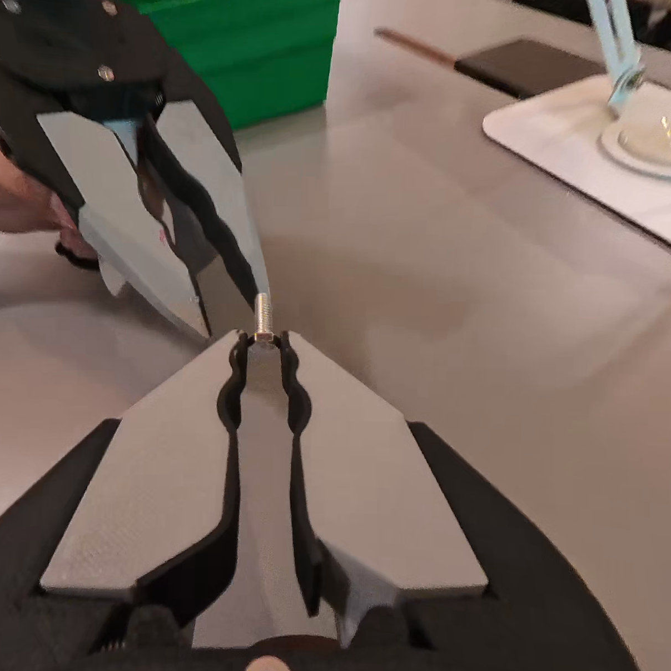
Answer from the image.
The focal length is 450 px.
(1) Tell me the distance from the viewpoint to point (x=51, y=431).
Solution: roughly 0.211 metres
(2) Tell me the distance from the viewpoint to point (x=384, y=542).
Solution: roughly 0.069 metres
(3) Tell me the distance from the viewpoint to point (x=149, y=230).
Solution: roughly 0.163 metres
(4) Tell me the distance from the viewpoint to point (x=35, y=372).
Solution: roughly 0.234 metres
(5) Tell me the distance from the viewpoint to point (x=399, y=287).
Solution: roughly 0.294 metres
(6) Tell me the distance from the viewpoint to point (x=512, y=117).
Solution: roughly 0.430 metres
